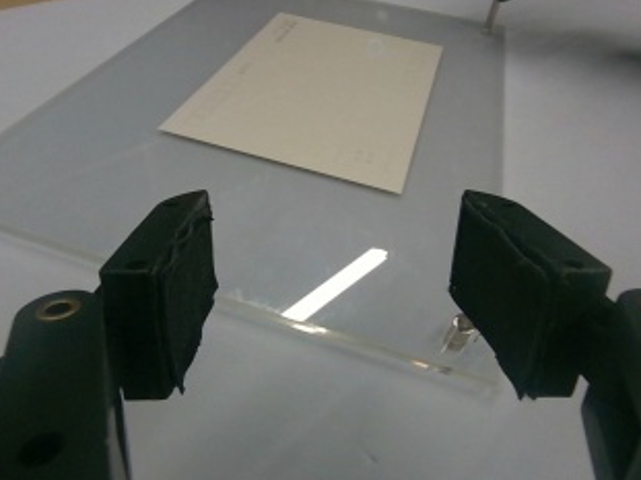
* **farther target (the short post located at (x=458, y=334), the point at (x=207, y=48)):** The point at (x=207, y=48)
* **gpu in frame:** No
